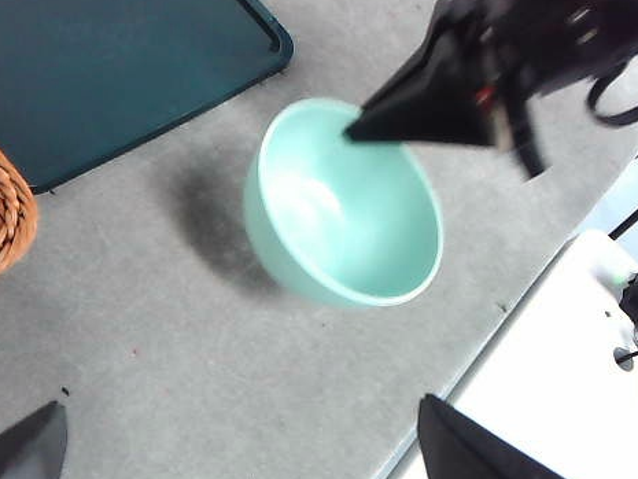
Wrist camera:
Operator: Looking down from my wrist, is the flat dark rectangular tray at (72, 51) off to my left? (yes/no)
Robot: yes
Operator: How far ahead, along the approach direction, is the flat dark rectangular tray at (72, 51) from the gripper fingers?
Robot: 34 centimeters
